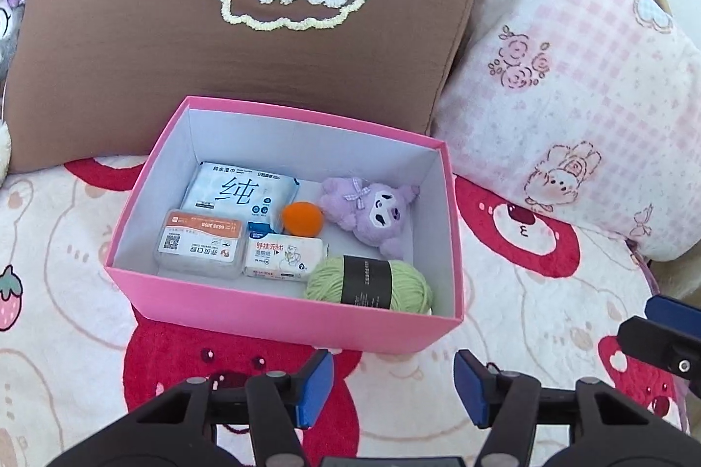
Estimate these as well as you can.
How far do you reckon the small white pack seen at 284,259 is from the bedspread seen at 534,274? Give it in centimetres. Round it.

Best guess: 32 cm.

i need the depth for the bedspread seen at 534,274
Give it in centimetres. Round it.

The depth is 47 cm.

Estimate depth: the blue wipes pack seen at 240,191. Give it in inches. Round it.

15 in.

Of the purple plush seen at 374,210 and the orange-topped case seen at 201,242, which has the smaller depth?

The orange-topped case is in front.

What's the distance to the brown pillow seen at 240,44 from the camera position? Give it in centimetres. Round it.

Somewhere near 30 cm.

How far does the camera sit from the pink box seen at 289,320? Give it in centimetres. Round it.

Maybe 28 cm.

